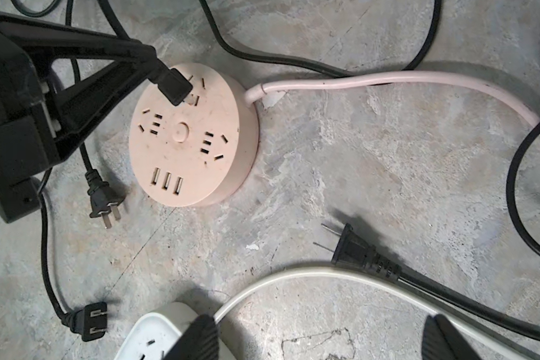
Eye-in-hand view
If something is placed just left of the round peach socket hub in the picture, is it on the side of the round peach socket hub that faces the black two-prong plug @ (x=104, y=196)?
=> yes
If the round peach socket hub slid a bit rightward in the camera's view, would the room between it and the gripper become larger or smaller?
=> smaller
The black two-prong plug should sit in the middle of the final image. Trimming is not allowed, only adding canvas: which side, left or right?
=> left
